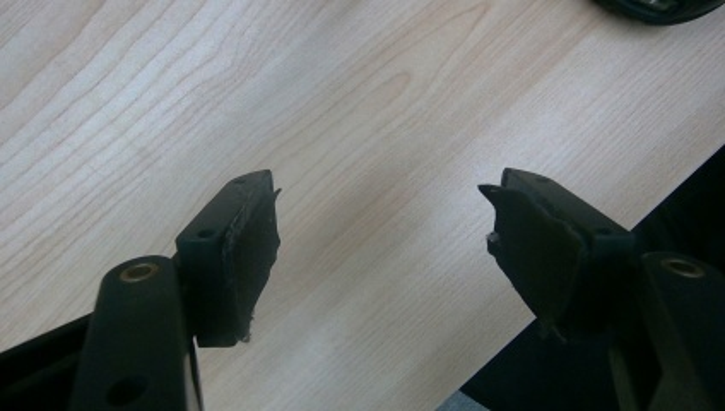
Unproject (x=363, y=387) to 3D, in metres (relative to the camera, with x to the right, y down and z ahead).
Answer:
(0.000, 0.087, 0.177)

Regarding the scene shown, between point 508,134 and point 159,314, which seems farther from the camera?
point 508,134

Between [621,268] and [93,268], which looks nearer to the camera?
[621,268]

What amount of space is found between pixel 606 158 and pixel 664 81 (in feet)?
0.147

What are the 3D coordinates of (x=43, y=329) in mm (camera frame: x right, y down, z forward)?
(-150, 58, 173)

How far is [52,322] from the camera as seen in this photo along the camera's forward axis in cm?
17.3

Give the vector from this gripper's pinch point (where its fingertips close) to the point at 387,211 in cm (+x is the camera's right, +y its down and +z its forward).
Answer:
(0.7, 0.7, 6.6)

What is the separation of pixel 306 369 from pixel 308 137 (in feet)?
0.358

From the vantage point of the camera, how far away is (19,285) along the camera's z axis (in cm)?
17.2

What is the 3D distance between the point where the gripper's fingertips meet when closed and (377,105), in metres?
0.076

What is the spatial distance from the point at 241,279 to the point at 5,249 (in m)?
0.166

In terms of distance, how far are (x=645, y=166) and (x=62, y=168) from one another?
0.273 metres

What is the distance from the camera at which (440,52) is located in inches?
6.72

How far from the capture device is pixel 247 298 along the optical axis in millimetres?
83

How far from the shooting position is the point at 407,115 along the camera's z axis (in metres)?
0.172

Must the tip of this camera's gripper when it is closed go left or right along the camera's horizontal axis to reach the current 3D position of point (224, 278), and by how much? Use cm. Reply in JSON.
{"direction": "left", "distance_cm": 3.2}

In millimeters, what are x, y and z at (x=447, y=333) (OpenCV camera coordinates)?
(40, 61, 177)

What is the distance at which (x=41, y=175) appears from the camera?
0.170 m

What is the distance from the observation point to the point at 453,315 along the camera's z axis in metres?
0.176

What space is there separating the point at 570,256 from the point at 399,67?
0.404 feet

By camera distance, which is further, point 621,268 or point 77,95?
point 77,95

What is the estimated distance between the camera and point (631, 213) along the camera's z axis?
176mm

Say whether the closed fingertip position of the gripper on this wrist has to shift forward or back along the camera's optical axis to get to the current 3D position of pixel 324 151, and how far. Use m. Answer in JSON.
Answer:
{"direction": "forward", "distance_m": 0.064}

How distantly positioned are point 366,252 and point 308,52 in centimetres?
9.6

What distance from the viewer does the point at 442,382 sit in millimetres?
178
